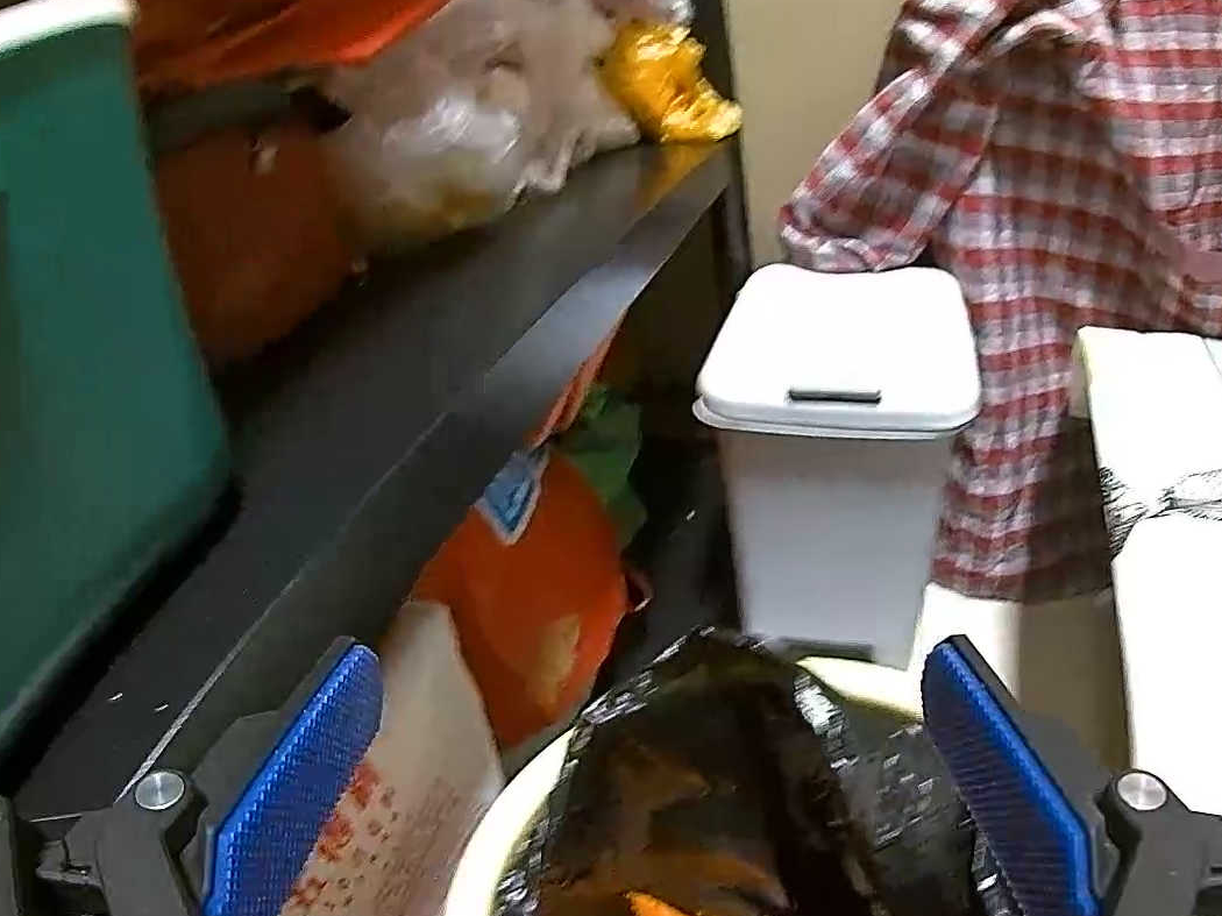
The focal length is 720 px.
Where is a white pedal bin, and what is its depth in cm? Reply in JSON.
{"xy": [837, 387], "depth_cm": 45.2}
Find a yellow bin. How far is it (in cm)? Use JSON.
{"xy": [520, 812], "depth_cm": 29.2}
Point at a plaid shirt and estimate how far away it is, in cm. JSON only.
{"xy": [1186, 87], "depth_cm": 43.4}
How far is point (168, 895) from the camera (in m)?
0.049
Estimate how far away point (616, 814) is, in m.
0.326
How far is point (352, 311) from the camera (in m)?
0.335
